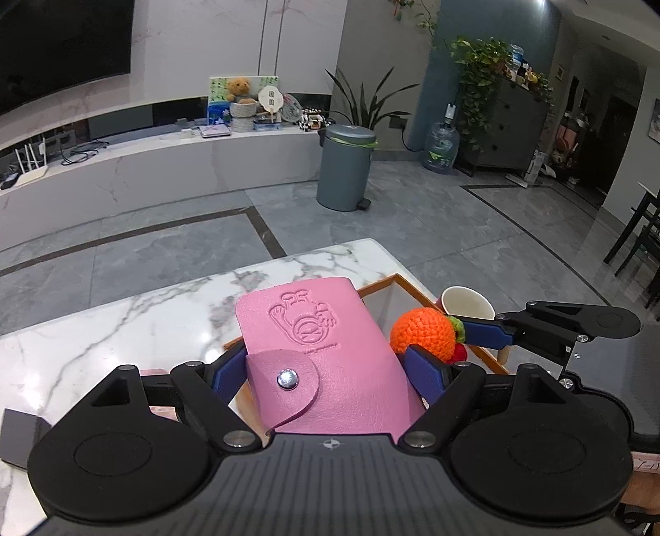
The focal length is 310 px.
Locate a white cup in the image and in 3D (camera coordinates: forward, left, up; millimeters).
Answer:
(468, 303), at (386, -185, -36)

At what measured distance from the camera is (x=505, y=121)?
6.694ft

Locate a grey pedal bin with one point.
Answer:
(347, 165)

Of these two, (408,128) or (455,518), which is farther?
(408,128)

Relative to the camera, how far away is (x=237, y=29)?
1.13 meters

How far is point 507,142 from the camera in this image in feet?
7.29

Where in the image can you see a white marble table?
(124, 322)

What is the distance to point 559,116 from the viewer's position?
2.87 m

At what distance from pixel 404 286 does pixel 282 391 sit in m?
0.25

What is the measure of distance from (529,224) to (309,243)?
159.3cm

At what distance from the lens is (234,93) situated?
1.31 m

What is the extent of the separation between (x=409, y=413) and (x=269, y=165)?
1.58 m

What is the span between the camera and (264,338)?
5.32 inches

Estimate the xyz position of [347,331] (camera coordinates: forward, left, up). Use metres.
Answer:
(0.140, -0.007, -0.025)

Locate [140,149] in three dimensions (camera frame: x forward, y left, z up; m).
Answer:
(1.136, 0.881, 0.588)

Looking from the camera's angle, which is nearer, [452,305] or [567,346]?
[567,346]

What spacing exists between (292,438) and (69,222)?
1.65 metres

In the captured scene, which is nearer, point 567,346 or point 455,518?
point 455,518

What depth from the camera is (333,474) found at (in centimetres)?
5.1

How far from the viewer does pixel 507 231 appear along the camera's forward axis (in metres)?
1.65

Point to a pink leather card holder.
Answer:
[326, 351]

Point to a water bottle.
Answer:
(441, 146)
